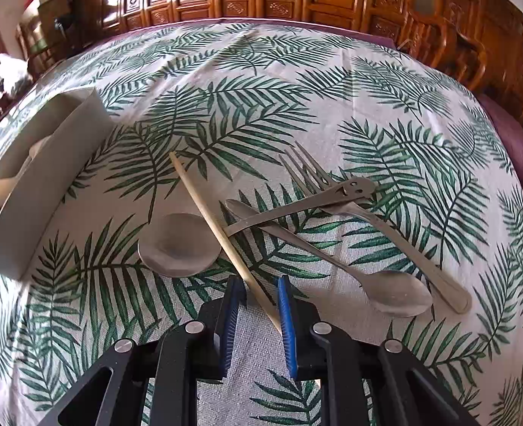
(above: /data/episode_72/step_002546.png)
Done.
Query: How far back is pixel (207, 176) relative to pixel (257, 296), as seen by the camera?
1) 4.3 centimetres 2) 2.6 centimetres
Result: 1
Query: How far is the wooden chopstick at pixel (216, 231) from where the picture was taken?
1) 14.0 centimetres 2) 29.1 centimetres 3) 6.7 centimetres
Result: 1
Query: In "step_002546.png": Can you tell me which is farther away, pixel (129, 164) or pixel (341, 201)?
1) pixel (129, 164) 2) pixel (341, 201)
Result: 1
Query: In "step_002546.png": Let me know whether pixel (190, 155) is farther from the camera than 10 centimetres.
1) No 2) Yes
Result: 2
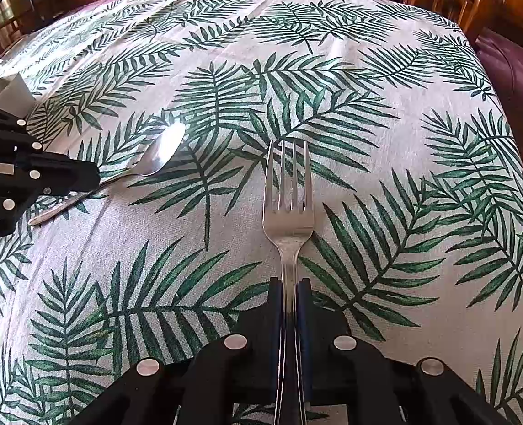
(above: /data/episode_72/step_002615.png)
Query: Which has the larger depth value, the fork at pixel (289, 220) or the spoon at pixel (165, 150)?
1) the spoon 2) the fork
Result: 1
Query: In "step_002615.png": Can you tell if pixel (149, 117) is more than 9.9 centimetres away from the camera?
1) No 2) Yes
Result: 2
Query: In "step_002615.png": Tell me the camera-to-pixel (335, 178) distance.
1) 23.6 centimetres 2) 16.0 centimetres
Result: 2
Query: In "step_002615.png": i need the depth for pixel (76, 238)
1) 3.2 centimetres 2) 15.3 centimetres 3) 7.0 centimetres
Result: 2
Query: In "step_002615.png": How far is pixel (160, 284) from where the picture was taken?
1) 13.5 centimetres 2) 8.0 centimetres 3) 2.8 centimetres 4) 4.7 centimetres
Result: 1
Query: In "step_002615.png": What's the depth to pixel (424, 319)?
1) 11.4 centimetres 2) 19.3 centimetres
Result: 1
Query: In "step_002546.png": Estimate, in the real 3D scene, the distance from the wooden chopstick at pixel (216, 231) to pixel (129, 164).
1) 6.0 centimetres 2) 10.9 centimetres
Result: 2
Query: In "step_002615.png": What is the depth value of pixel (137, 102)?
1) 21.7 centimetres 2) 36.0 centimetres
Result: 1
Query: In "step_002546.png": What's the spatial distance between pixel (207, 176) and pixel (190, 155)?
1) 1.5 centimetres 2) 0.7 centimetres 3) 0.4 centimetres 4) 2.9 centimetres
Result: 4
